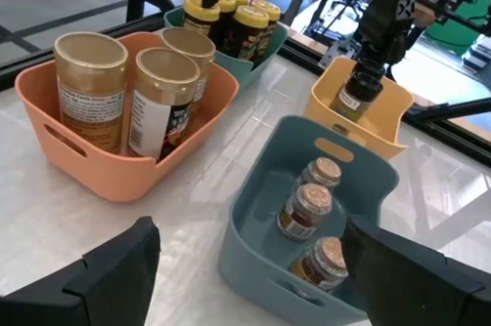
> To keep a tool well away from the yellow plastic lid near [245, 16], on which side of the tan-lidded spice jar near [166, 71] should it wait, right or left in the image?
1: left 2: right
1
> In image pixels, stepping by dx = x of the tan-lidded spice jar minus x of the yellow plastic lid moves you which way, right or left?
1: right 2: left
2
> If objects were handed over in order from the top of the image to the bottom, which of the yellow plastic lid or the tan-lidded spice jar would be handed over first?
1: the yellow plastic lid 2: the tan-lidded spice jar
1
